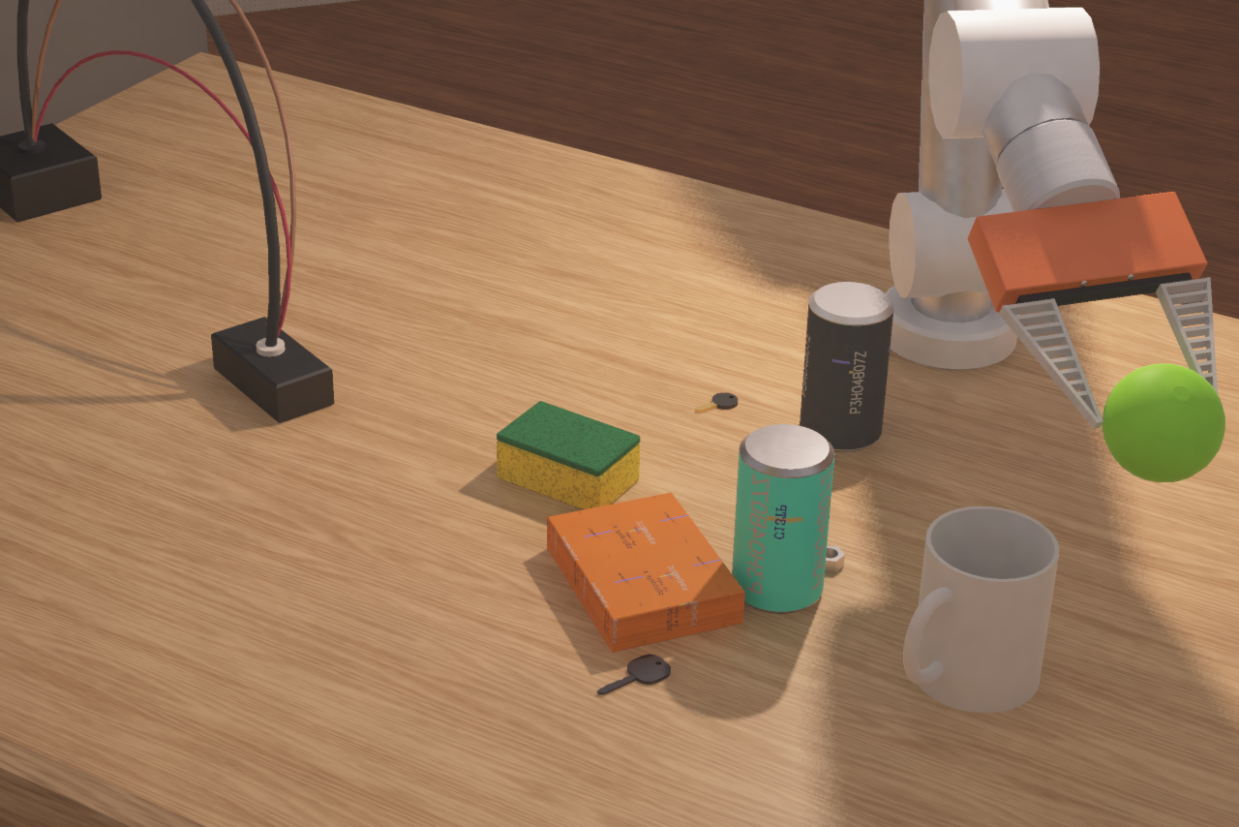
[INFO] the can seen at [846, 364] camera depth: 5.5 feet
[INFO] farther from lens, the mug seen at [979, 618] or the sponge seen at [567, 456]: the sponge
[INFO] the surface at [937, 658] observed depth: 4.7 feet
[INFO] estimated depth of the key seen at [720, 402]: 5.8 feet
